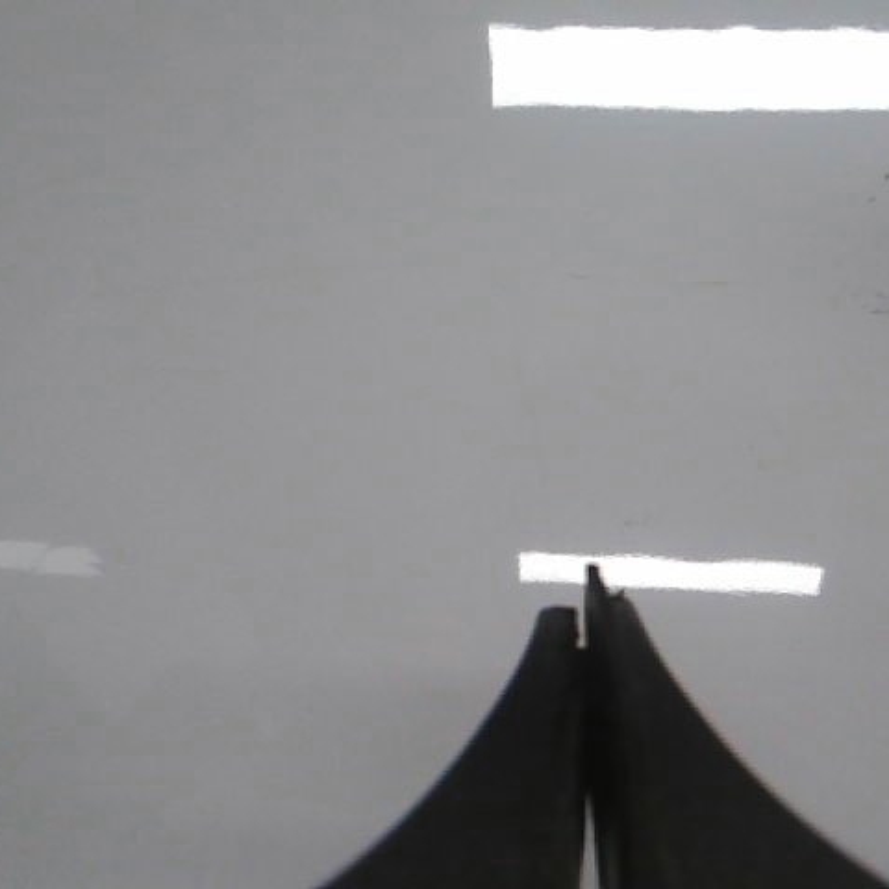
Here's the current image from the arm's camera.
In the image from the wrist camera, what shift lines the gripper up on the white bar at (734, 69)? In centimeters, please. -> right 6.1; up 7.5
How far from the camera would you say the white bar at (734, 69) is? In centimeters, please. Digits only. -> 38.1
